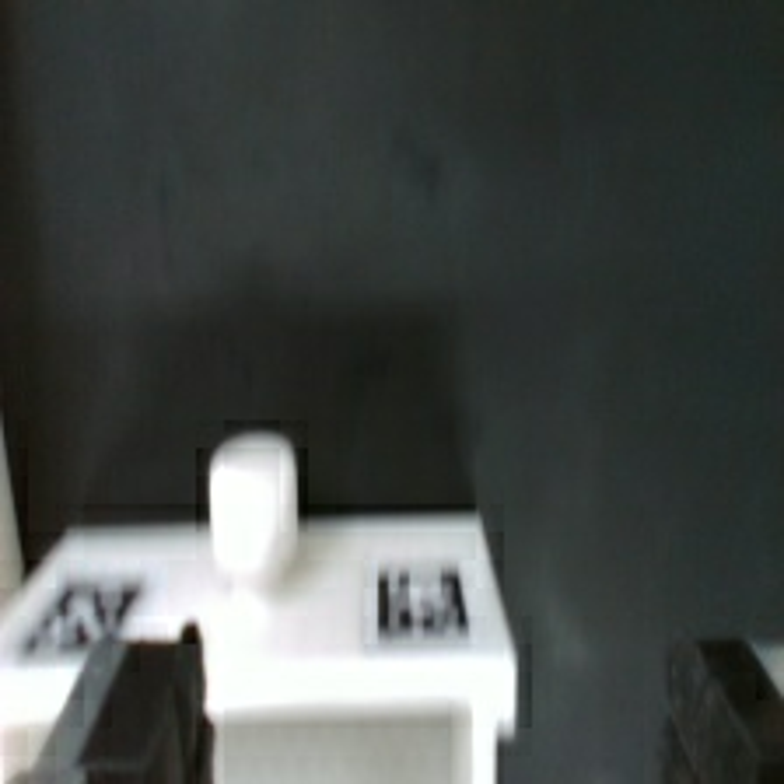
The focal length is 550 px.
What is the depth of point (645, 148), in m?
0.143
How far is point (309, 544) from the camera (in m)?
0.147
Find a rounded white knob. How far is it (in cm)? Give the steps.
Pixel: (250, 474)
Edge pixels: (211, 509), (295, 509)
Span in pixels = 295 - 211 = 84 px
True span: about 1.9 cm
Depth = focal length * true span / span in pixels = 550 * 1.9 / 84 = 12.4 cm
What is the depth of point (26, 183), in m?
0.141
